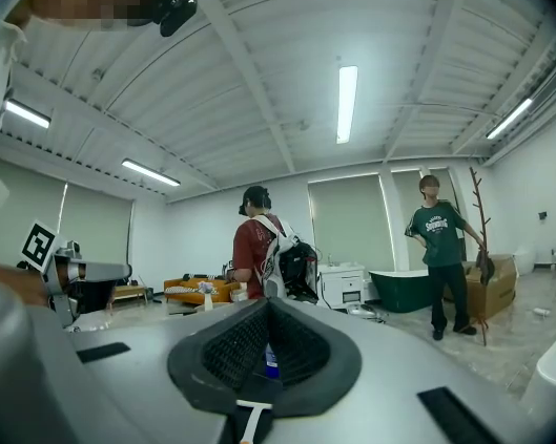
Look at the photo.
1. does the camera sit more than 480 centimetres from the spot at pixel <341, 260>
no
2. Work out how far the spot at pixel <375, 318> is from the camera's viewpoint. No need to be exact. Don't use digits.
one hundred eighty-nine centimetres
3. Tell me the distance from the viewpoint to the spot at pixel <347, 86>. No need to be exact. Don't use digits.
one hundred eighteen centimetres
4. Work out which of the spot at pixel <239, 201> and the spot at pixel <367, 299> is closer to the camera.
the spot at pixel <367, 299>
5. distance from camera to the spot at pixel <367, 210>? No need to be exact. Don't use digits.
three hundred five centimetres
